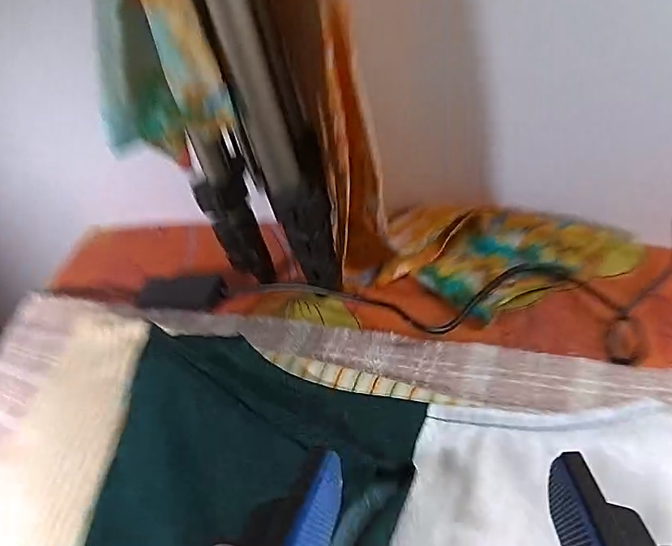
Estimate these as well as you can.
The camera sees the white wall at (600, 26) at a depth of 15.5 centimeters.
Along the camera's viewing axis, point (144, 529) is 18.5 centimeters out.
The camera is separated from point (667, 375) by 16.7 centimeters.
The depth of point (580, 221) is 22.5 centimeters.
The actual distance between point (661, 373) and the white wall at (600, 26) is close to 14.3 centimeters.
